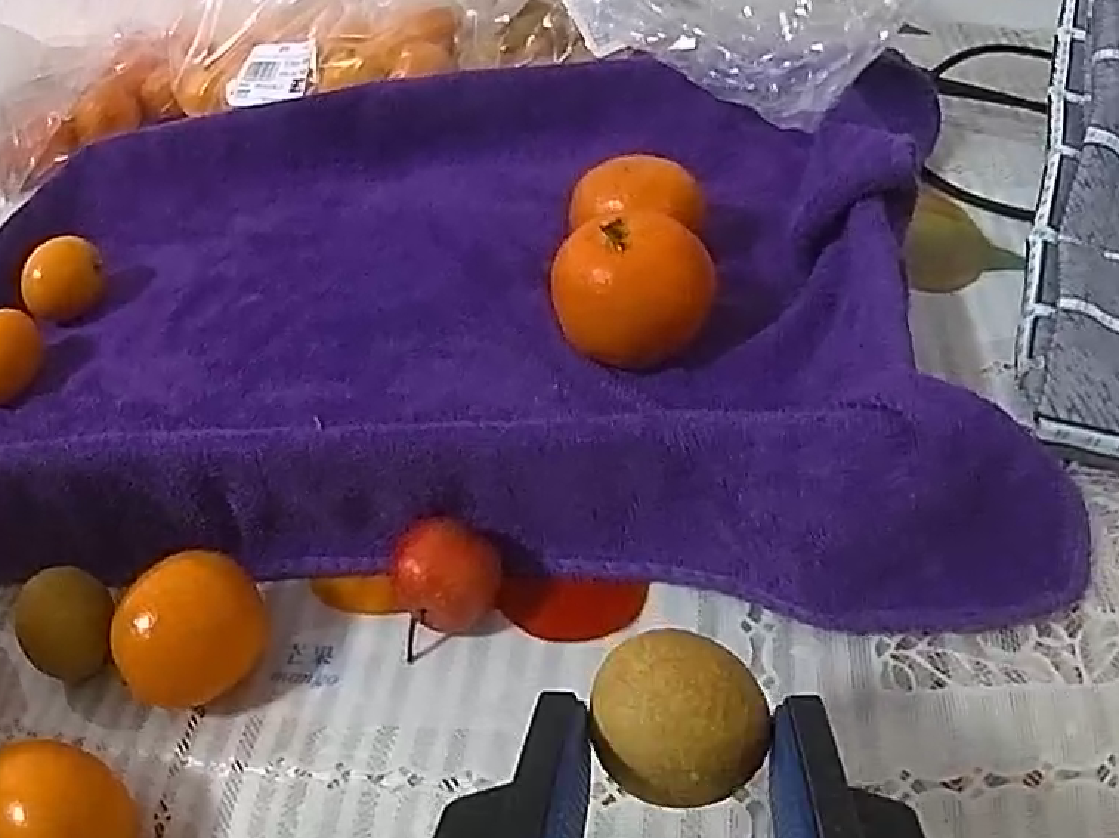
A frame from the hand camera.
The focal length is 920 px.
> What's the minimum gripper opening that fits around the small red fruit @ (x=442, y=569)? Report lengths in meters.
0.024
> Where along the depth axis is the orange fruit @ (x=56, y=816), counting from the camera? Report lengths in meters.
0.136
